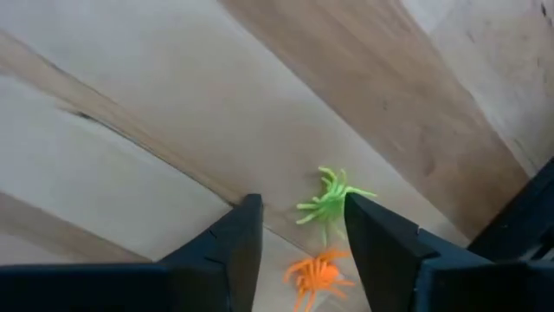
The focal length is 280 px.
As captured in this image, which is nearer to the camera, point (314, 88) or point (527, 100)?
point (314, 88)

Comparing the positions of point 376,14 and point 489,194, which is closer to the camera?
point 376,14

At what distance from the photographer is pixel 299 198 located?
0.113 metres

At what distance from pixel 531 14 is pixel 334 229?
119 mm

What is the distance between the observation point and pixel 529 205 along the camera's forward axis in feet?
0.438

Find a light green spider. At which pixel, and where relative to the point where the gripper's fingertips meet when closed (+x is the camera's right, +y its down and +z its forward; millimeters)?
(331, 201), offset (10, 0, 8)

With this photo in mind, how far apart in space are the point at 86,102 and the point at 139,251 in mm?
55

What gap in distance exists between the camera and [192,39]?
8.5 cm

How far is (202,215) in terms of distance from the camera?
0.104 m

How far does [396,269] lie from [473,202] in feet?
0.318

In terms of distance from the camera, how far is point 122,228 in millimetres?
98

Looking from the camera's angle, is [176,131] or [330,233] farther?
[330,233]

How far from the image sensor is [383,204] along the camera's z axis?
12.5cm

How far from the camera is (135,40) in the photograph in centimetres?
8.2

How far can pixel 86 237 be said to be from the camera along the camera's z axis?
0.315 ft

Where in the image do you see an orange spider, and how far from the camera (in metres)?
[316, 273], 0.127 metres

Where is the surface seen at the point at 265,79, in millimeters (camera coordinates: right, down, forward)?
(-6, -26, 95)

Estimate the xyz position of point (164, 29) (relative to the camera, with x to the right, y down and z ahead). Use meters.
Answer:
(-0.035, -0.037, 0.083)

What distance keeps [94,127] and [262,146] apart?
0.176ft
